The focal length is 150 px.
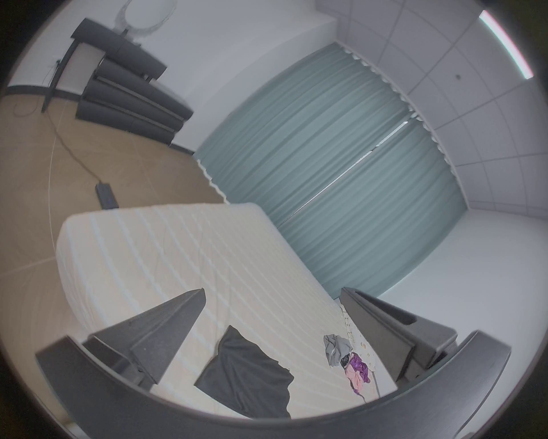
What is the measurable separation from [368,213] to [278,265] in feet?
4.337

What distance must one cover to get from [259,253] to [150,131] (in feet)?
5.689

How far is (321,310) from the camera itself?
104.4 centimetres

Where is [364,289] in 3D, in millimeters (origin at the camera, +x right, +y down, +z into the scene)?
(1228, 941, 1696)

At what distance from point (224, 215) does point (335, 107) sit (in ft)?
6.114

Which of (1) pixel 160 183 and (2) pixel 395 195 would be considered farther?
(2) pixel 395 195

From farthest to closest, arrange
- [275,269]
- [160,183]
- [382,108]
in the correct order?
[382,108] > [160,183] > [275,269]

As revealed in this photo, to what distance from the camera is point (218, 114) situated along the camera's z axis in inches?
64.86

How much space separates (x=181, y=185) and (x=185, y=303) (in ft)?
5.174

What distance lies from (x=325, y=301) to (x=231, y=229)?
1105 mm

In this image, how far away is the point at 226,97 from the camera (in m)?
1.474

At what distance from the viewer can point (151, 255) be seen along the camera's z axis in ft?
1.089

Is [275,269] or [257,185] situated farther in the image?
[257,185]

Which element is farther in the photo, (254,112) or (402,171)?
(254,112)

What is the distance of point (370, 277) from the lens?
167.0 cm

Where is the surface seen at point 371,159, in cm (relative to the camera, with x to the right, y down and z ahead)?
(116.6, -72.0, 149.5)

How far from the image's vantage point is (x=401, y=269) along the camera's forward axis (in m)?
1.558

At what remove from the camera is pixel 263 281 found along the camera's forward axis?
28.12 inches

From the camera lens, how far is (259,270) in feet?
2.474

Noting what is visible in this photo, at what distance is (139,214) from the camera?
14.37 inches

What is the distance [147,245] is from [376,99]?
2.573 meters

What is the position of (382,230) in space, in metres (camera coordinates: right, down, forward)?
(1.337, 0.133, 1.572)

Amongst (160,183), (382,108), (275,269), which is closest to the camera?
(275,269)
